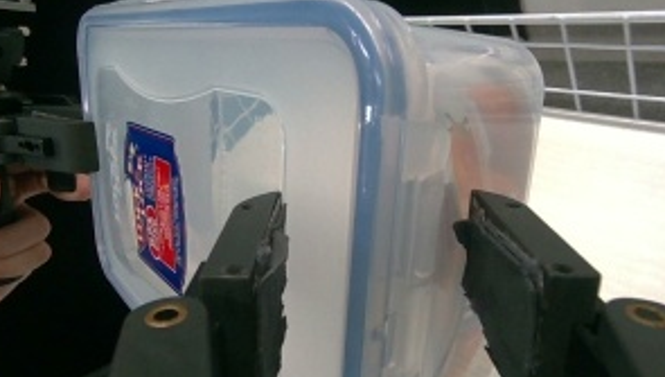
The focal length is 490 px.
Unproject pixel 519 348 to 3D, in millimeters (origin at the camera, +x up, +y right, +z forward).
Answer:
(-25, 29, 75)

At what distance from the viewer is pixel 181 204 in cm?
18.5

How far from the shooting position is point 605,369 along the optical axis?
6.3 centimetres

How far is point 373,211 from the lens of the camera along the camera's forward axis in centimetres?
8.5

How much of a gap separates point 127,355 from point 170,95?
13.9cm

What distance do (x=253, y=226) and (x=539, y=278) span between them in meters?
0.05

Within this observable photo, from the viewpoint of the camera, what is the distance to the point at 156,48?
0.18 metres

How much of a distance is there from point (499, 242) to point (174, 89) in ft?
0.44

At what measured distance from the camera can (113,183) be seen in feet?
0.76

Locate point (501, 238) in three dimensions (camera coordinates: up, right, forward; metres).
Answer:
(-0.009, 0.029, 0.084)

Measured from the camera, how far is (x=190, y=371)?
2.15 inches

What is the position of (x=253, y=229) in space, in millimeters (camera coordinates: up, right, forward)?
(-7, -13, 83)

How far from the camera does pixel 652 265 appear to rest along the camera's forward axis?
16.8 centimetres

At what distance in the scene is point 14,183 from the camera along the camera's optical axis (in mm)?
270

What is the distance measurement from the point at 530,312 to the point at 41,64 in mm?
1172

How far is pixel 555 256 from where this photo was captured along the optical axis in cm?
7.3
